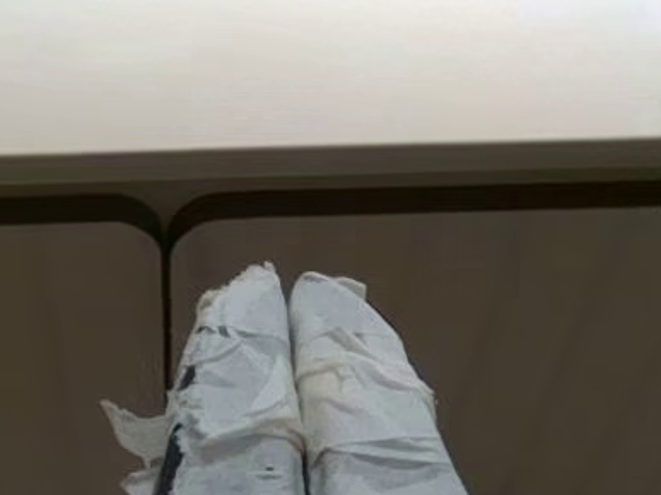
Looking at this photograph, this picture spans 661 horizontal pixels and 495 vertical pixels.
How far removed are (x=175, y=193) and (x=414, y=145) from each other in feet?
0.310

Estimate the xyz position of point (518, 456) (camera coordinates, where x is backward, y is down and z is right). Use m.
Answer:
(-0.609, 0.115, 0.100)

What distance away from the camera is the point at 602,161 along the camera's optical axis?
0.449 m

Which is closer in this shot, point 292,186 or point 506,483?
point 292,186

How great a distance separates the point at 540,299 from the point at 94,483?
0.250m

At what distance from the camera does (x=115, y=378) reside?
50.5 centimetres

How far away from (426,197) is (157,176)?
4.32 inches

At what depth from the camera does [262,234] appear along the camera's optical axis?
450 mm

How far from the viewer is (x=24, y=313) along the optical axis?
1.522ft

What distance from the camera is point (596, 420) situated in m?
0.591

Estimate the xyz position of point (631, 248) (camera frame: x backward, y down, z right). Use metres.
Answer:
(-0.488, 0.002, 0.124)

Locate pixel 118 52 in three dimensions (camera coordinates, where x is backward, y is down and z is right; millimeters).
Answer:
(-448, -77, -86)

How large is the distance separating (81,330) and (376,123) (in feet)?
0.513

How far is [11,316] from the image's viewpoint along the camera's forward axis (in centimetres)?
46.5

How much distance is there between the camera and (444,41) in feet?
1.543

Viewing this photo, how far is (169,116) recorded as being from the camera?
0.424 meters

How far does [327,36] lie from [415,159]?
0.230ft

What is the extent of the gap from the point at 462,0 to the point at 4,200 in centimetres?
21.0

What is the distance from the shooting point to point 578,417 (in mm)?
585

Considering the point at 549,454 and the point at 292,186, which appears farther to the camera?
the point at 549,454
